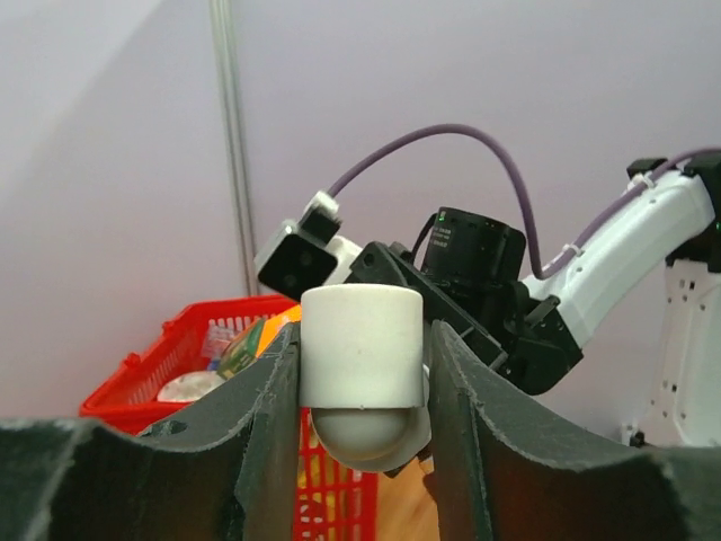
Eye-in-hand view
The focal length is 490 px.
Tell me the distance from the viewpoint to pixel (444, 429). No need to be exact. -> ~10 cm
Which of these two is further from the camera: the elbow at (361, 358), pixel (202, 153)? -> Pixel (202, 153)
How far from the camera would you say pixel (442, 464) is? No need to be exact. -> ~11 cm
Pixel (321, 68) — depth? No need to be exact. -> ~92 cm
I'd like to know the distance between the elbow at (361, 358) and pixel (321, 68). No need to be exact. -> ~89 cm
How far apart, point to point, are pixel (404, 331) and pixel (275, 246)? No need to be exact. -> ~20 cm
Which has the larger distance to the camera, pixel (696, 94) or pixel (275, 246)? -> Pixel (696, 94)
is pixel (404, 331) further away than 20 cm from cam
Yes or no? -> No
